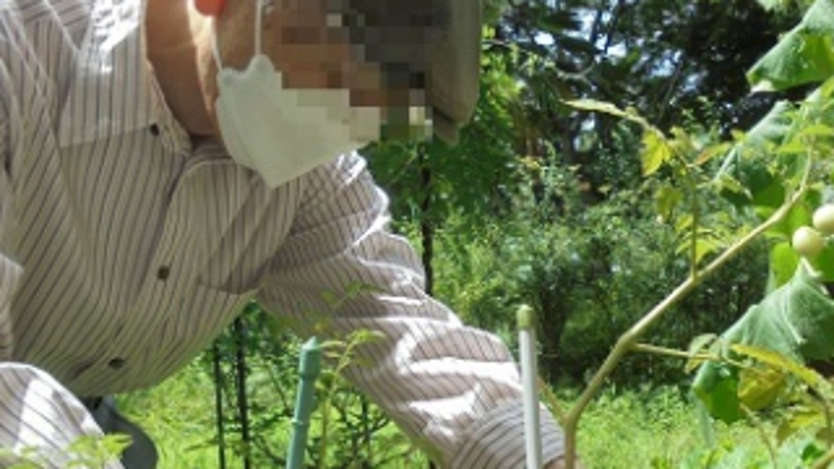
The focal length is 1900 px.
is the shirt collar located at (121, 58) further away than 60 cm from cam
Yes.
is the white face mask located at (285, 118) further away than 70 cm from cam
Yes.
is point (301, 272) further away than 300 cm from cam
No.
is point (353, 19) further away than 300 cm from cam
No.
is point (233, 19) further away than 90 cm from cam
Yes.
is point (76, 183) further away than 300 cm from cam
No.
